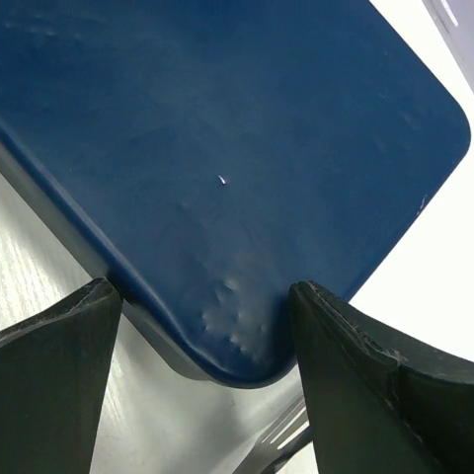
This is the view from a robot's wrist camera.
What's the distance from the claw tips to the blue lid? Use inches. Format: JSON

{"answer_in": 2.3}

